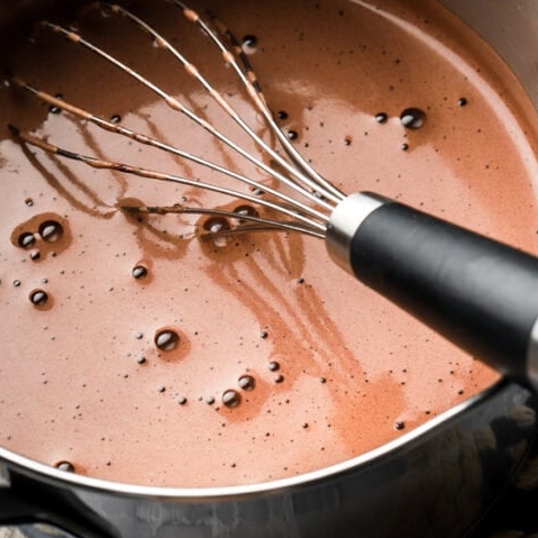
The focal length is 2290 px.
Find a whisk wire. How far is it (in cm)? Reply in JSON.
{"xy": [204, 124], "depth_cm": 54.2}
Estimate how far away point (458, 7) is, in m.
0.572
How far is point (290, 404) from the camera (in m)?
0.524
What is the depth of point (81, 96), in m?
0.572
